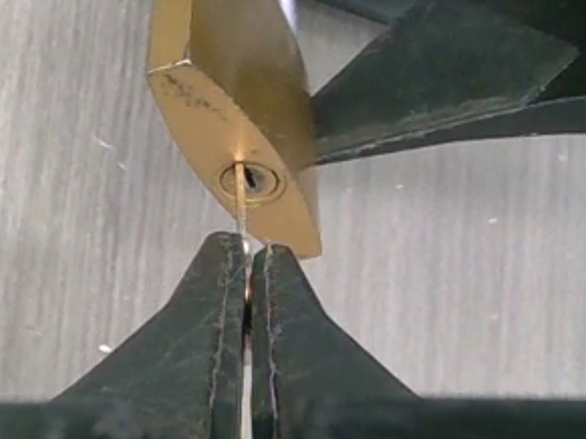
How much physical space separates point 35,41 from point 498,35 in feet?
0.61

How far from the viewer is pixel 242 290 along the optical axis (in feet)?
0.39

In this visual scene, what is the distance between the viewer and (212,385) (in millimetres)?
87

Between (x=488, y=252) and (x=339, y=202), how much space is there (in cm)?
8.2

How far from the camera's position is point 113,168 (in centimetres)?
33.5

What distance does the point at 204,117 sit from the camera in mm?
163

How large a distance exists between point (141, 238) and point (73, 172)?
37 mm

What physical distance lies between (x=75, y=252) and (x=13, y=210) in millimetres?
28

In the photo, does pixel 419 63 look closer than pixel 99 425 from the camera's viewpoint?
No

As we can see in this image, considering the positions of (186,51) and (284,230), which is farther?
(284,230)

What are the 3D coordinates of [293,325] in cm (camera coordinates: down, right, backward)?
(1.2, 0.0, -10.5)

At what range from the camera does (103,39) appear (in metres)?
0.33

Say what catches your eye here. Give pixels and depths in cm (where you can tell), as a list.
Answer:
- small silver key (240, 218)
- padlock (224, 99): 16.0 cm

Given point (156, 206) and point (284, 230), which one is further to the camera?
point (156, 206)

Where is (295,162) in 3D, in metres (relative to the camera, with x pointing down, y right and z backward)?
(-0.012, 0.000, -0.183)

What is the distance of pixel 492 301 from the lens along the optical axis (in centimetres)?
41.2

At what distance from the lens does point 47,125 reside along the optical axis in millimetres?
324

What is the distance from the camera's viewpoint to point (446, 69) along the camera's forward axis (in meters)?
0.21
